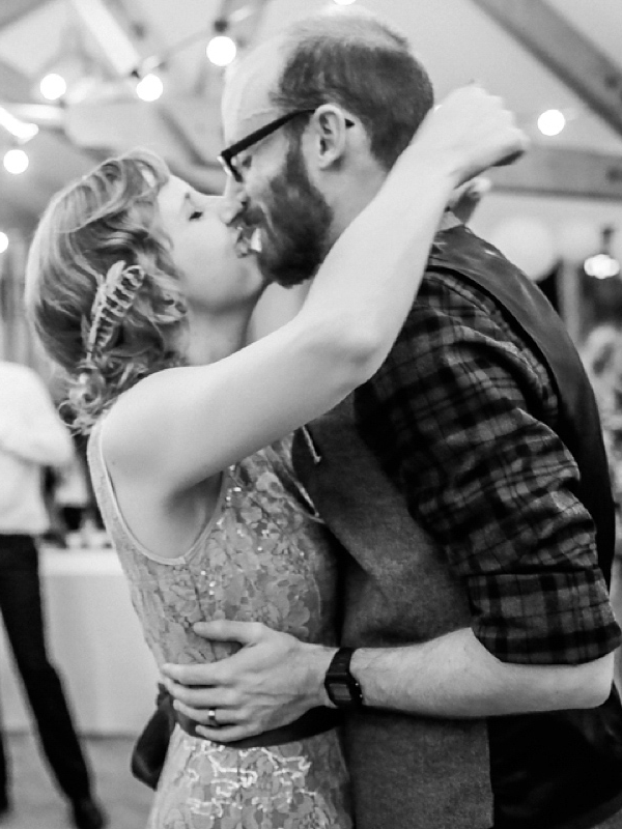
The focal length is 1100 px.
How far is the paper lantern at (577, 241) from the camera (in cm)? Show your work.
Opposite edges: (556, 240), (603, 240)
Physical span ≈ 25.1 cm
Span in the image = 603 − 556 = 47 px
Distance = focal length × physical span / span in the image = 1100 × 25.1 / 47 = 587.4 cm
